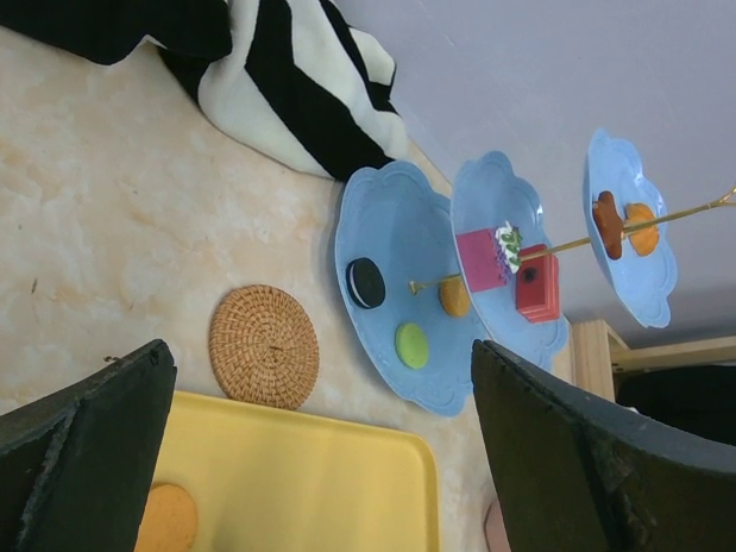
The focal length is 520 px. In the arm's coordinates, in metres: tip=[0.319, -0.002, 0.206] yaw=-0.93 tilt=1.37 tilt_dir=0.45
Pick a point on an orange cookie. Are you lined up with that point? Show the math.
Orange cookie: at (165, 526)
Spot straight below the gripper: (81, 425)
Gap right in the image ≈ 0.050 m
Gap up in the image ≈ -0.050 m
Image right, in the arm's axes = (cos(yaw), sin(yaw)) = (cos(-0.93), sin(-0.93)) = (0.598, -0.802)
Image up, in the arm's axes = (-sin(yaw), cos(yaw)) = (0.802, 0.598)
Move = gap right * image right + gap up * image up = 0.050 * (0.598, -0.802) + (-0.050) * (0.802, 0.598) = (-0.010, -0.070) m
New position = tip + move = (0.319, -0.002) + (-0.010, -0.070) = (0.309, -0.072) m
Distance to move = sqrt((-0.010)^2 + (-0.070)^2) = 0.071 m
Lined up (within 0.02 m)? 0.071 >= 0.02, so no
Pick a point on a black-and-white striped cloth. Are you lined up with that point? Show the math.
Black-and-white striped cloth: at (284, 83)
Spot straight below the gripper: (81, 425)
Gap right in the image ≈ 0.086 m
Gap up in the image ≈ 0.265 m
Image right, in the arm's axes = (cos(yaw), sin(yaw)) = (cos(-0.93), sin(-0.93)) = (0.598, -0.802)
Image up, in the arm's axes = (-sin(yaw), cos(yaw)) = (0.802, 0.598)
Move = gap right * image right + gap up * image up = 0.086 * (0.598, -0.802) + 0.265 * (0.802, 0.598) = (0.264, 0.089) m
New position = tip + move = (0.319, -0.002) + (0.264, 0.089) = (0.583, 0.087) m
Distance to move = sqrt(0.264^2 + 0.089^2) = 0.279 m
Lined up (within 0.02 m)? 0.279 >= 0.02, so no
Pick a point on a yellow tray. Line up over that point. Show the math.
Yellow tray: at (308, 476)
Spot straight below the gripper: (81, 425)
Gap right in the image ≈ 0.162 m
Gap up in the image ≈ -0.019 m
Image right, in the arm's axes = (cos(yaw), sin(yaw)) = (cos(-0.93), sin(-0.93)) = (0.598, -0.802)
Image up, in the arm's axes = (-sin(yaw), cos(yaw)) = (0.802, 0.598)
Move = gap right * image right + gap up * image up = 0.162 * (0.598, -0.802) + (-0.019) * (0.802, 0.598) = (0.082, -0.141) m
New position = tip + move = (0.319, -0.002) + (0.082, -0.141) = (0.401, -0.143) m
Distance to move = sqrt(0.082^2 + (-0.141)^2) = 0.163 m
Lined up before the move (within 0.02 m)? 0.163 >= 0.02, so no
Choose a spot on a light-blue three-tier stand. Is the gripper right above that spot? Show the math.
Light-blue three-tier stand: at (403, 286)
Spot straight below the gripper: (81, 425)
Gap right in the image ≈ 0.285 m
Gap up in the image ≈ 0.168 m
Image right, in the arm's axes = (cos(yaw), sin(yaw)) = (cos(-0.93), sin(-0.93)) = (0.598, -0.802)
Image up, in the arm's axes = (-sin(yaw), cos(yaw)) = (0.802, 0.598)
Move = gap right * image right + gap up * image up = 0.285 * (0.598, -0.802) + 0.168 * (0.802, 0.598) = (0.305, -0.128) m
New position = tip + move = (0.319, -0.002) + (0.305, -0.128) = (0.624, -0.130) m
Distance to move = sqrt(0.305^2 + (-0.128)^2) = 0.331 m
Lined up (within 0.02 m)? 0.331 >= 0.02, so no
